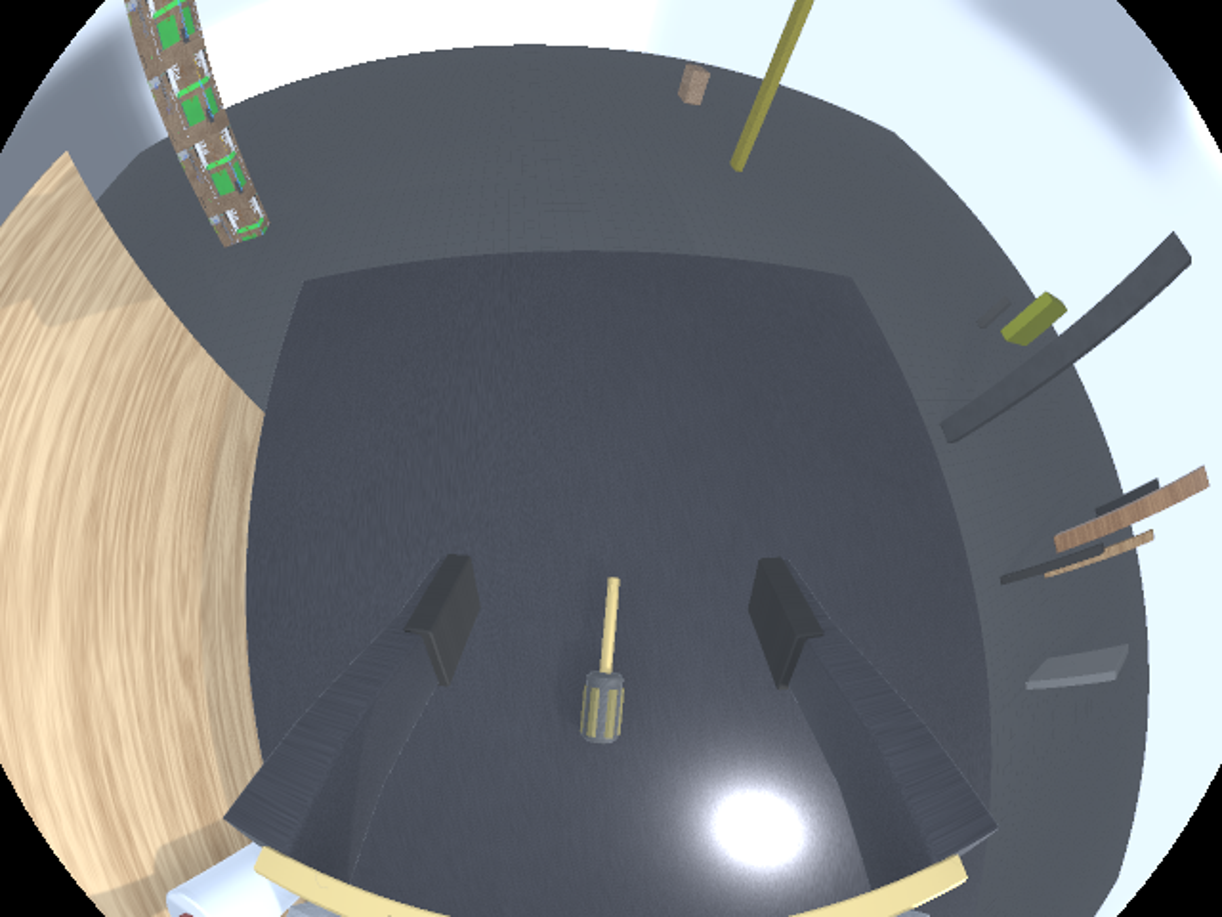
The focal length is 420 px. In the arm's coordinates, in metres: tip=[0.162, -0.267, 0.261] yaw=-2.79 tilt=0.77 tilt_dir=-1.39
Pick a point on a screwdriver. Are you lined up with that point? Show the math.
Screwdriver: at (604, 682)
Spot straight below the gripper: (573, 610)
Error right in the image ≈ 0.018 m
Error up in the image ≈ -0.048 m
Image right, in the arm's axes = (cos(yaw), sin(yaw)) = (cos(-2.79), sin(-2.79)) = (-0.939, -0.344)
Image up, in the arm's axes = (-sin(yaw), cos(yaw)) = (0.344, -0.939)
Move = error right · image right + error up · image up = 0.018 · (-0.939, -0.344) + (-0.048) · (0.344, -0.939) = (-0.033, 0.039) m
New position = tip + move = (0.162, -0.267) + (-0.033, 0.039) = (0.129, -0.228) m
Length of the move = √((-0.033)² + 0.039²) = 0.051 m
Lined up (within 0.02 m)? 0.051 ≥ 0.02, so no
